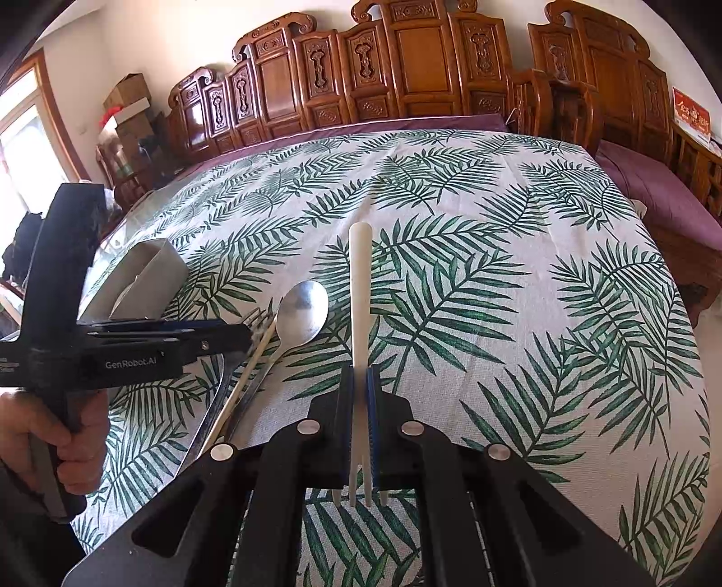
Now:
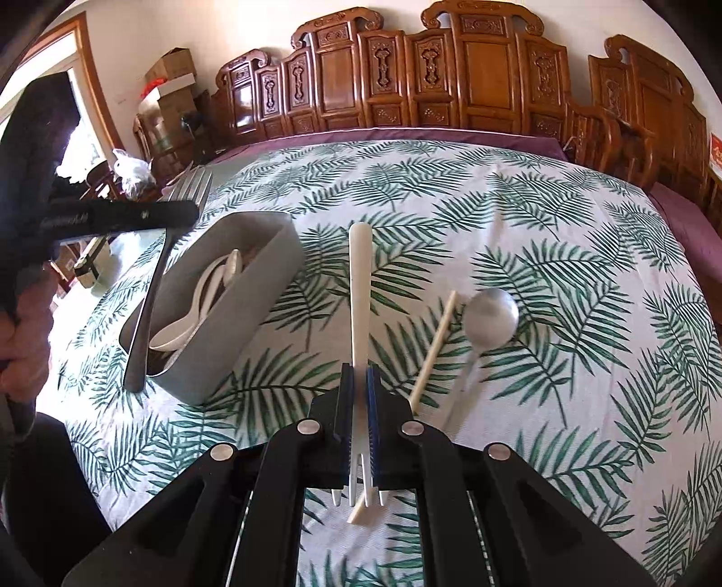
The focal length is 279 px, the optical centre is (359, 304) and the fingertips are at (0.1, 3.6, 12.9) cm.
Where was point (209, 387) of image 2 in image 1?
[111, 389]
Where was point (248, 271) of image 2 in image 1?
[127, 295]
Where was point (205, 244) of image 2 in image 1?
[119, 274]
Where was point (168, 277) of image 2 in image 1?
[92, 305]
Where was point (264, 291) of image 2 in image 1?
[147, 308]
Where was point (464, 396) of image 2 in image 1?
[262, 396]
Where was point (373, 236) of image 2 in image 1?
[241, 245]
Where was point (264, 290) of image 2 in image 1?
[147, 308]
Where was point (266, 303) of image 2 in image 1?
[152, 317]
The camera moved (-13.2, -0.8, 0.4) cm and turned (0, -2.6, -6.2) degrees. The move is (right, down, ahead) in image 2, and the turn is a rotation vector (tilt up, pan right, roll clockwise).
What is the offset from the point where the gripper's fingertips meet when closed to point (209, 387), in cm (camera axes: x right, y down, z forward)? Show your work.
In image 1: (111, 389)
Lens distortion: too large to triangulate
Depth ≈ 19.8 cm
Right of the camera ≈ -12.4 cm
Down from the camera ≈ 6.8 cm
Offset = (right, down, depth) - fingertips = (-12.4, 6.8, 19.8) - (0.1, 3.6, 12.9) = (-12.5, 3.2, 6.9) cm
Between the fingers? no
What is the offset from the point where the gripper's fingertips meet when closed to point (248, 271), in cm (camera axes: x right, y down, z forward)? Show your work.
In image 1: (127, 295)
Lens distortion: too large to triangulate
Depth ≈ 21.9 cm
Right of the camera ≈ -9.3 cm
Down from the camera ≈ -2.8 cm
Offset = (right, down, depth) - fingertips = (-9.3, -2.8, 21.9) - (0.1, 3.6, 12.9) = (-9.4, -6.4, 9.0) cm
Between the fingers? no
